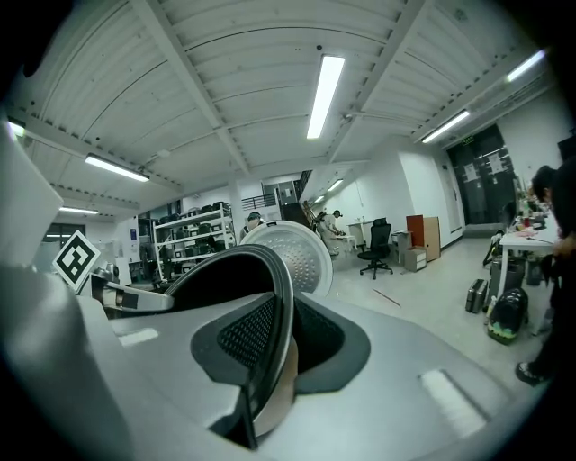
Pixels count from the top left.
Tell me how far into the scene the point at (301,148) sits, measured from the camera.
9 ft.
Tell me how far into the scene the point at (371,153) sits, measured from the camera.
10 ft.
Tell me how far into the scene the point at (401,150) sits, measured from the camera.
7 ft.
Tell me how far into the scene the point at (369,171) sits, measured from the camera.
11 ft.
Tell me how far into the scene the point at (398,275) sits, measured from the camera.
7 ft.
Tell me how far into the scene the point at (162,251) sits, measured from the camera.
9 ft.
